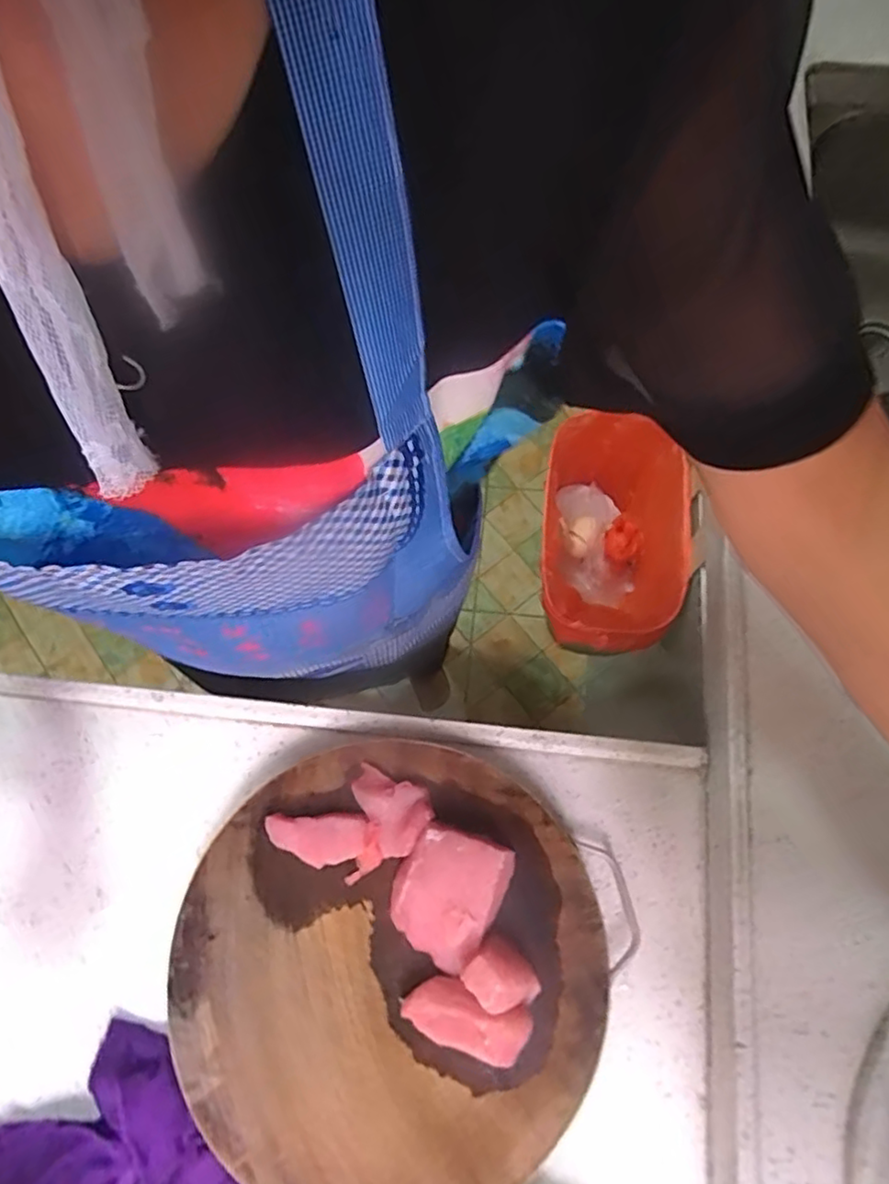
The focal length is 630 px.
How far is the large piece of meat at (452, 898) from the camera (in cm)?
46.3
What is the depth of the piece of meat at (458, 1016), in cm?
43.8
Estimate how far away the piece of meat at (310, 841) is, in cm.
48.5
